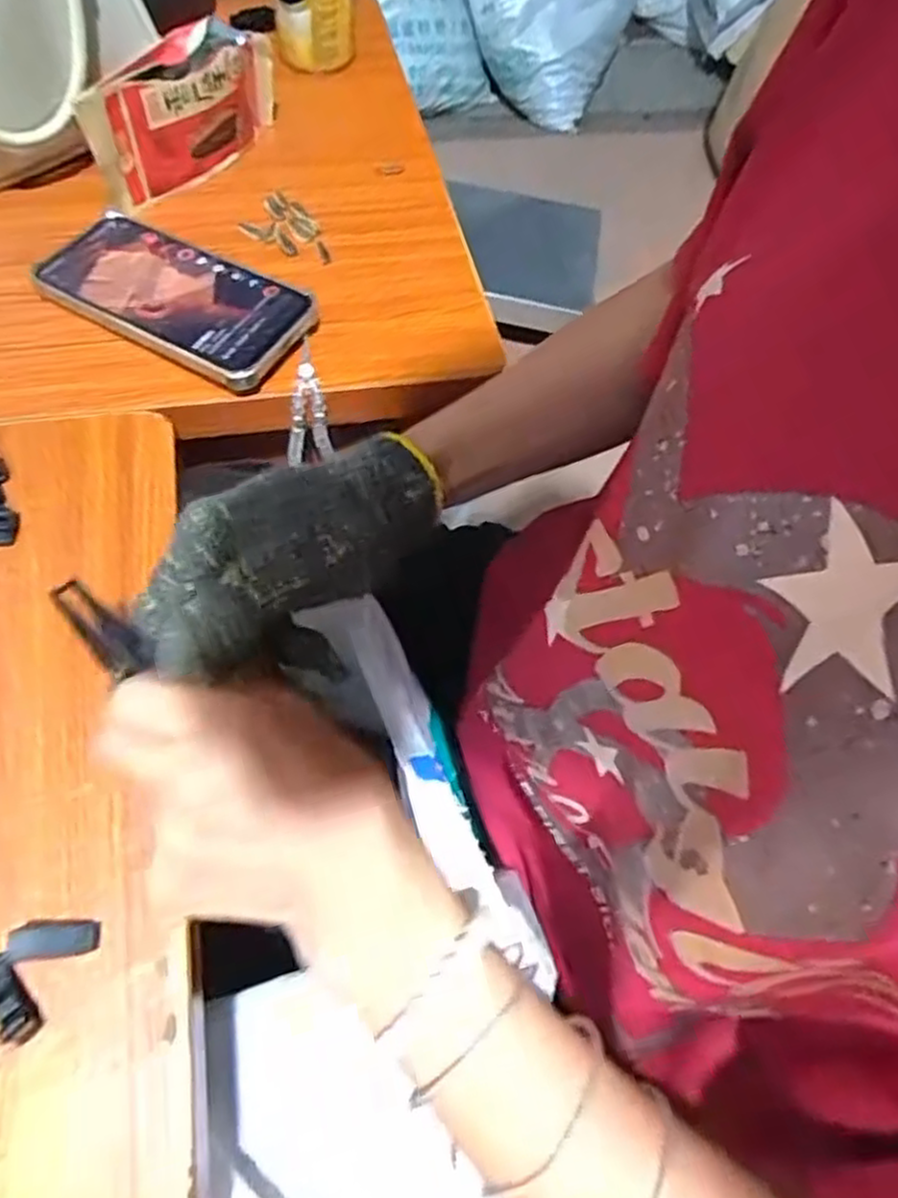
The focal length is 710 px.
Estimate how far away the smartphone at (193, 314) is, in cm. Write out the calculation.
Edges: (64, 245), (287, 355)
Physical size across the line of sight ≈ 15.3 cm
Apparent size = √((287 − 64)² + (355 − 245)²) = 249 px
Distance = focal length × physical size ÷ apparent size = 710 × 15.3 ÷ 249 = 43.6 cm
